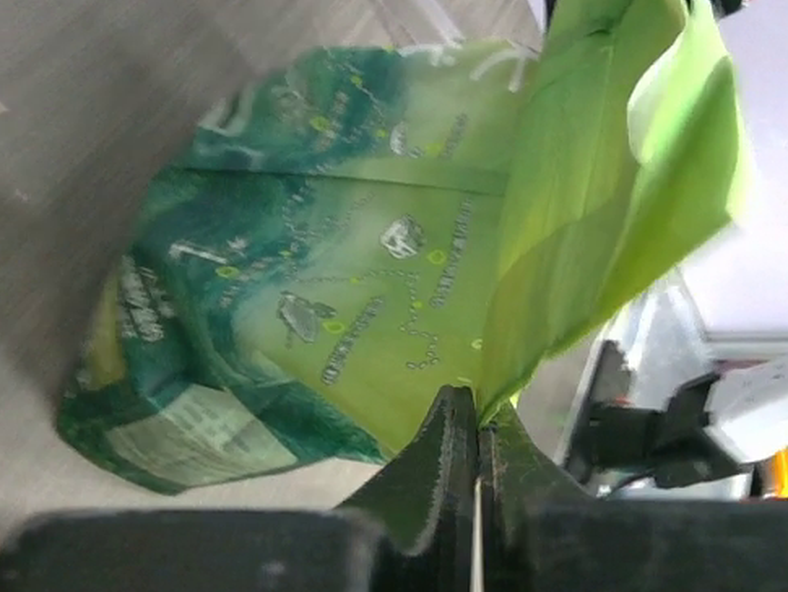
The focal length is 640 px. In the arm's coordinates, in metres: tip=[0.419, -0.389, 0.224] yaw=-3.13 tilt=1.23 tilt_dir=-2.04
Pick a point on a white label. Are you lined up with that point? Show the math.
White label: at (205, 439)
Going straight down, the gripper lands at: (194, 397)
Offset right in the picture ≈ 0.006 m
Offset up in the picture ≈ -0.015 m
Picture right, in the arm's axes = (cos(yaw), sin(yaw)) = (cos(-3.13), sin(-3.13)) = (-1.000, -0.012)
Picture up, in the arm's axes = (-sin(yaw), cos(yaw)) = (0.012, -1.000)
Move = offset right × picture right + offset up × picture up = 0.006 × (-1.000, -0.012) + (-0.015) × (0.012, -1.000) = (-0.006, 0.015) m
New position = tip + move = (0.419, -0.389) + (-0.006, 0.015) = (0.413, -0.374) m
Length of the move = √((-0.006)² + 0.015²) = 0.016 m
Lined up (within 0.02 m)? 0.016 < 0.02, so yes
